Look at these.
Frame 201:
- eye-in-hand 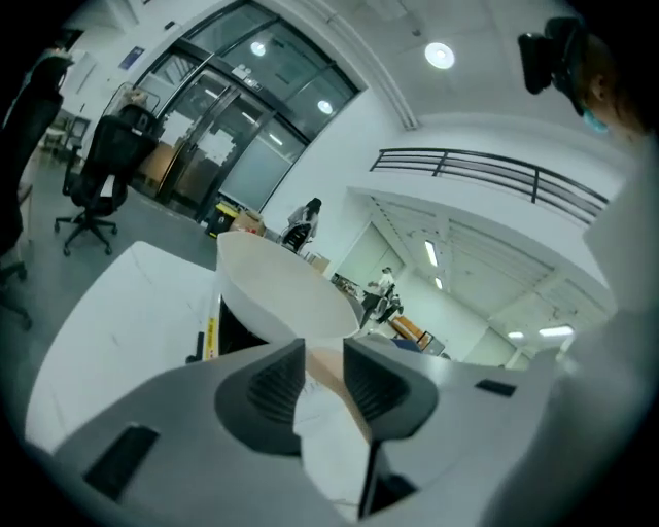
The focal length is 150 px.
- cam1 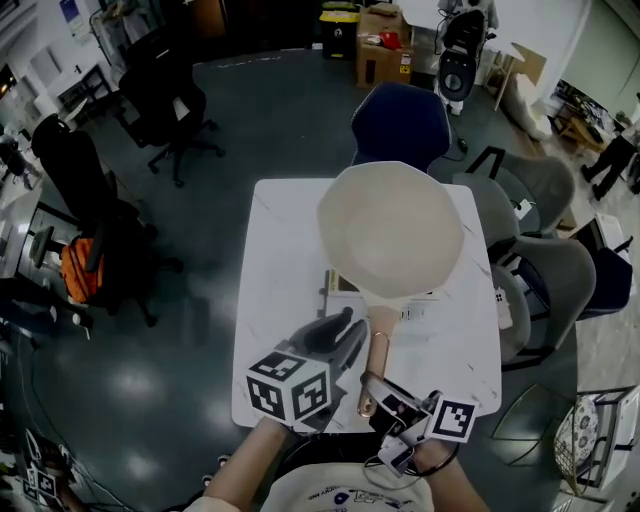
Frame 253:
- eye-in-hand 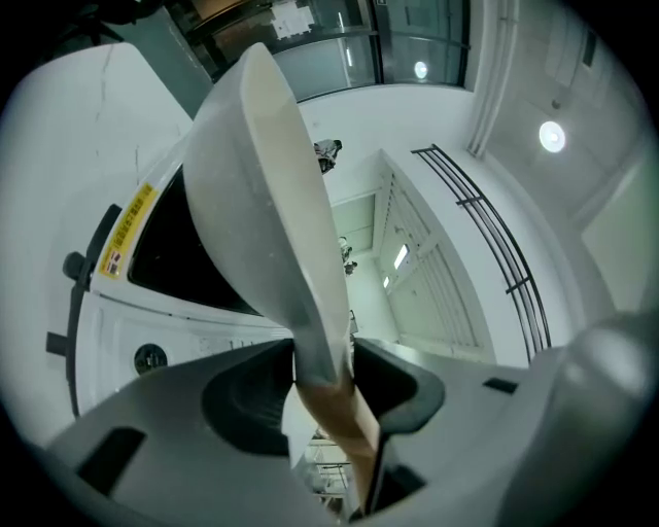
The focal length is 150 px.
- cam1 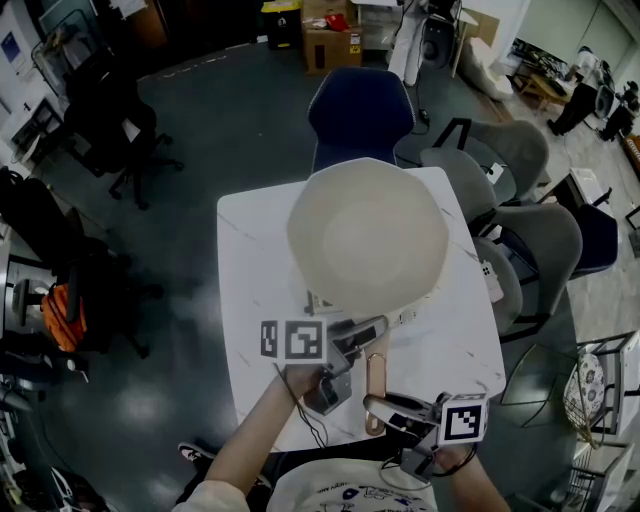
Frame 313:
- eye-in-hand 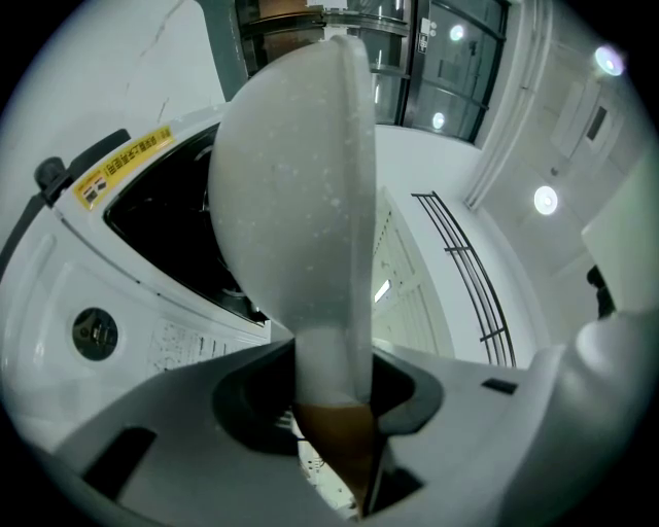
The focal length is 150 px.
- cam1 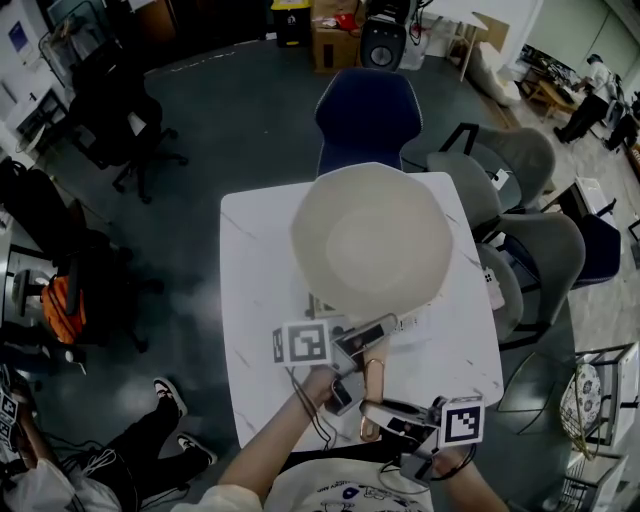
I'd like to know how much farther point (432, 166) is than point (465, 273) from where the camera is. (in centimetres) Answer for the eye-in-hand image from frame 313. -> ~45 centimeters
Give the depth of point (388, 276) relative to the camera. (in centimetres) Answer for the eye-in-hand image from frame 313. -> ~371 centimeters
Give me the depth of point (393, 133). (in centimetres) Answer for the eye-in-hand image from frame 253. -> ~226 centimeters
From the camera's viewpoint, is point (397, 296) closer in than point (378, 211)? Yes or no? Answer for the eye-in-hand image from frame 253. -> no
